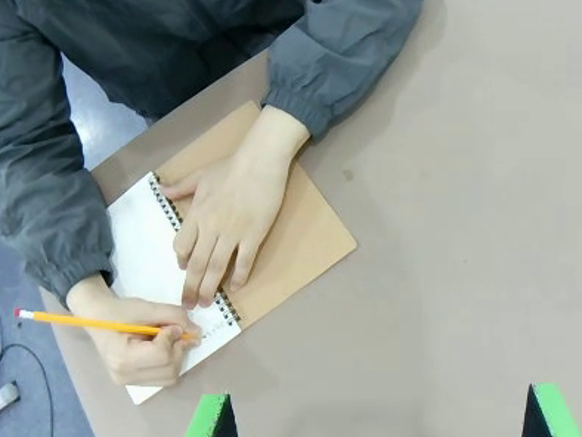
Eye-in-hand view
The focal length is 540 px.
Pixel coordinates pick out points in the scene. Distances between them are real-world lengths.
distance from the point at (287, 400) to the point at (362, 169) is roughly 23.1 cm
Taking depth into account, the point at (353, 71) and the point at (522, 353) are 29.9 cm apart.
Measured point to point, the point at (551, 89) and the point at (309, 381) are 37.0 cm apart.
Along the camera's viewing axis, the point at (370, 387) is 45.5 cm out.
